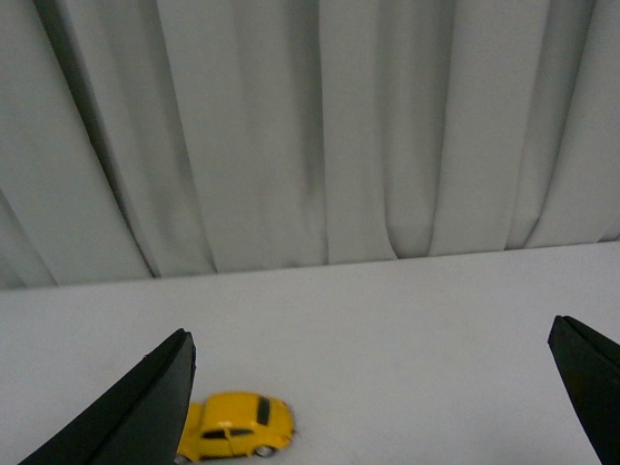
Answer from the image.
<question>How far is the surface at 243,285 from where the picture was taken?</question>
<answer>56.1 cm</answer>
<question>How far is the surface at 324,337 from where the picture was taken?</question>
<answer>47.3 cm</answer>
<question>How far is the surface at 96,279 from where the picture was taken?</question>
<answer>59.0 cm</answer>
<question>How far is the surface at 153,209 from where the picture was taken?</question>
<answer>53.2 cm</answer>
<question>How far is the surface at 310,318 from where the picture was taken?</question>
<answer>50.0 cm</answer>
